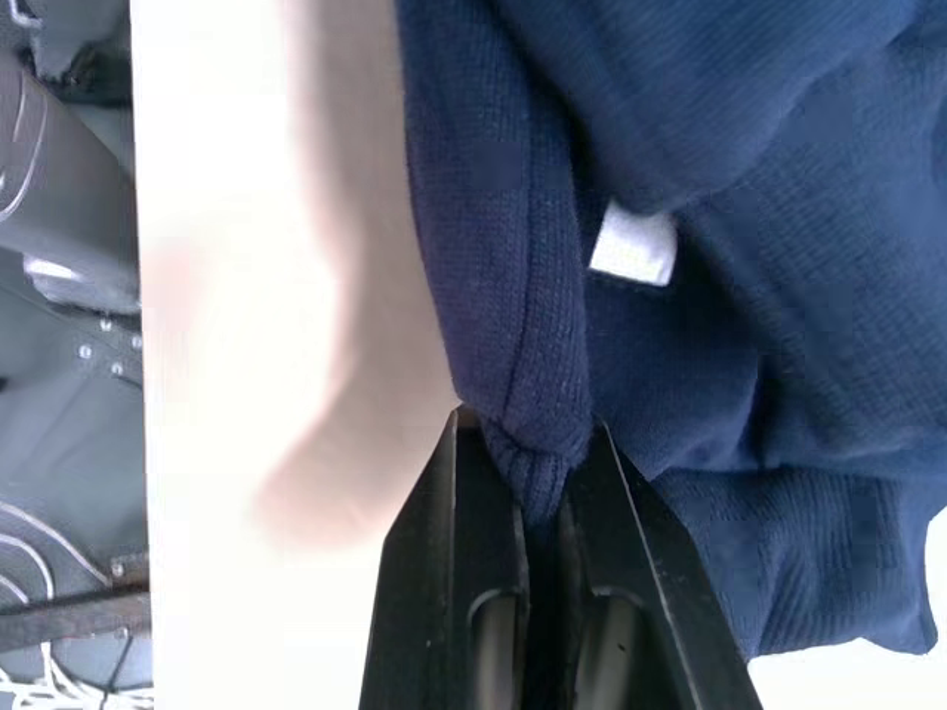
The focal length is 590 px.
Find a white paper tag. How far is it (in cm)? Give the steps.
Position in the image: (637, 247)
Edge pixels: (600, 235), (675, 254)
Span in pixels = √((675 − 600)² + (254 − 235)²) = 77 px
Real span ≈ 1.1 cm
Distance from the camera = focal length × real span ÷ span in pixels = 590 × 1.1 ÷ 77 = 8.4 cm
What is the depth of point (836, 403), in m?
0.082
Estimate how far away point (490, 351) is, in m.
0.070
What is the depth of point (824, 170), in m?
0.071
